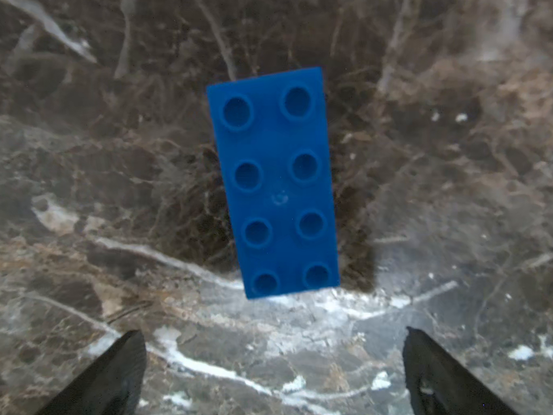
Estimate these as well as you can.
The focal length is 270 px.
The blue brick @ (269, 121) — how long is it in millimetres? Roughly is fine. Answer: 63 mm
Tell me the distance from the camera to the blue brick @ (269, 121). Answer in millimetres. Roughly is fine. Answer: 77 mm
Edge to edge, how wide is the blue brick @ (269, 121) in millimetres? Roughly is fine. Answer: 32 mm
